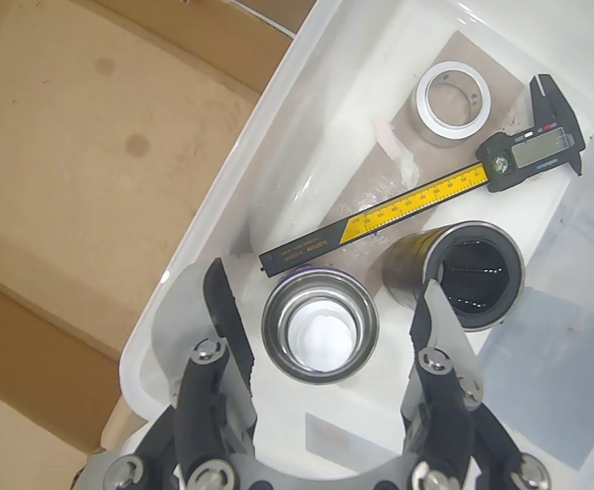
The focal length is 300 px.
1. Calculate the distance from the yellow-and-black digital caliper near column 430, row 200 to the point at column 122, row 81. (Unit: cm) Leave out the unit.
21.5
2. So how far away from us is the yellow-and-black digital caliper near column 430, row 200 in this picture, in cm? Leave out the unit.
19.4
3. Range to the point at column 433, row 119, in cm? Leave out the unit.
18.9
